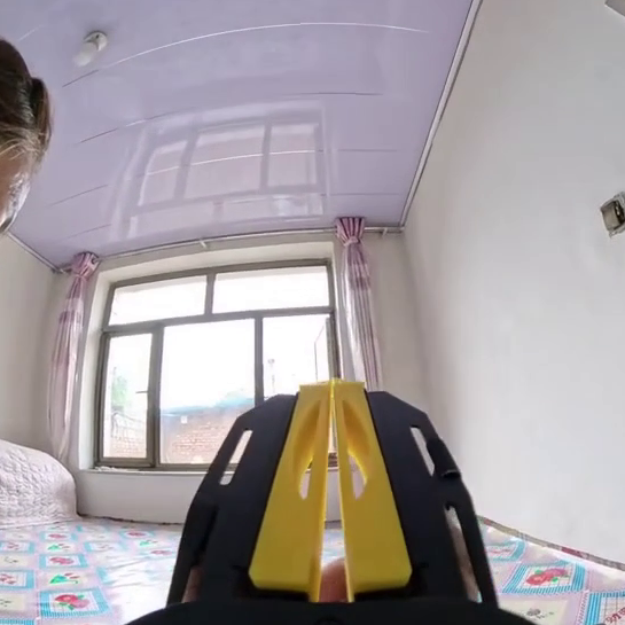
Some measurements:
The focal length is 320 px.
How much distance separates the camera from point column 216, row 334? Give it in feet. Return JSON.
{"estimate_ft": 9.2}
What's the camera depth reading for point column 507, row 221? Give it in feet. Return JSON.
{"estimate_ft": 4.2}
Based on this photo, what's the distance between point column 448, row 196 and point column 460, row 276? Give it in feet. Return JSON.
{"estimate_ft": 1.7}
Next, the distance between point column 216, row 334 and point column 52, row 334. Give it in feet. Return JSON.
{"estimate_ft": 5.4}
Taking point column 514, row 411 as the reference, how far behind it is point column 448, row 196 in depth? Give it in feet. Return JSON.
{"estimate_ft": 2.2}
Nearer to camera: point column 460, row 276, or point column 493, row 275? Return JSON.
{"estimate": "point column 493, row 275"}
